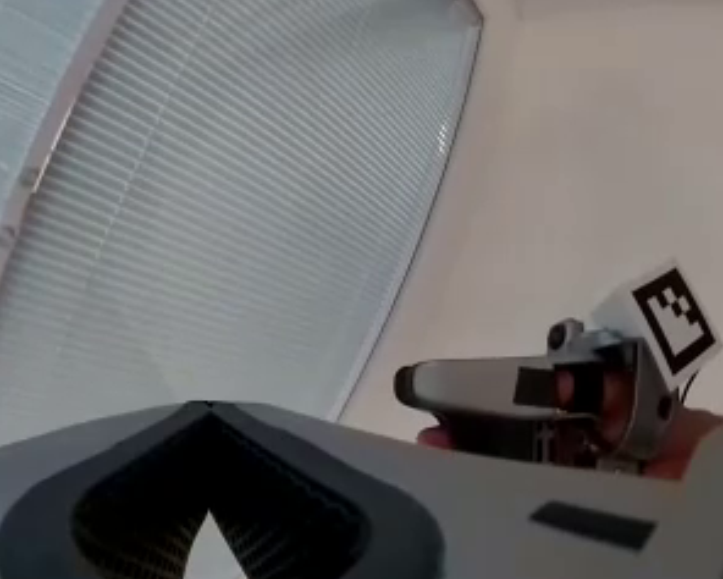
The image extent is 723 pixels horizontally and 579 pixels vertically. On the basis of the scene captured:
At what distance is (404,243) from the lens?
1.27 m

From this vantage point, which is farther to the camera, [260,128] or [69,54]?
[260,128]

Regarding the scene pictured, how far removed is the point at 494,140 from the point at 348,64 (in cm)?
92.2

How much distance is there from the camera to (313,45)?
2.544 feet

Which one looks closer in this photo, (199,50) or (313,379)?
(199,50)

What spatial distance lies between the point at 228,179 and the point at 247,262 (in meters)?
0.20

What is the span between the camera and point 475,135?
4.718 ft

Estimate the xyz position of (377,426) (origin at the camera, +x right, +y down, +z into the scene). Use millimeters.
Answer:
(79, 533, 1508)

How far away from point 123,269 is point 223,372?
374mm

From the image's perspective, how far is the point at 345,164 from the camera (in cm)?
96.0

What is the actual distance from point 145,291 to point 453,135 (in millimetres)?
1167

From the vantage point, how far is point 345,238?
3.407ft

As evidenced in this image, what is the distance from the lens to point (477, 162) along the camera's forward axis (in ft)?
4.93

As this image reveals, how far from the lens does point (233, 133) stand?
0.68m

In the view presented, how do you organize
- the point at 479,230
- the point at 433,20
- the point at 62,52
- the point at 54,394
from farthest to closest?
the point at 479,230 > the point at 433,20 > the point at 54,394 > the point at 62,52

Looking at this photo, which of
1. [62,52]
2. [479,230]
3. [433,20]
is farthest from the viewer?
[479,230]

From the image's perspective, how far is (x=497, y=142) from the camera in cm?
157.3

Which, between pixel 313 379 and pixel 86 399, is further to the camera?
pixel 313 379

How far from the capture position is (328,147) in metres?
0.90

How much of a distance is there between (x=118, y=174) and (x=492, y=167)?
1.45 m

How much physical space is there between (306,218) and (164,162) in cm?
39.4

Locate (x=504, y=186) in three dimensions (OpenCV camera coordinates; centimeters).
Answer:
(58.7, -38.9, 153.0)

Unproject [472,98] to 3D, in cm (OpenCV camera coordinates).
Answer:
(46.1, -69.2, 136.8)
